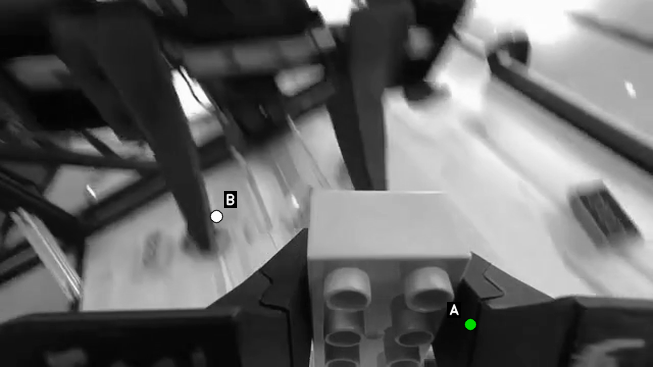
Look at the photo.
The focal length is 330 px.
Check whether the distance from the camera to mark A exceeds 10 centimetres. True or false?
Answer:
False.
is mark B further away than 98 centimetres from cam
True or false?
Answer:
False.
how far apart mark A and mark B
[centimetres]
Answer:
approx 50.9 centimetres
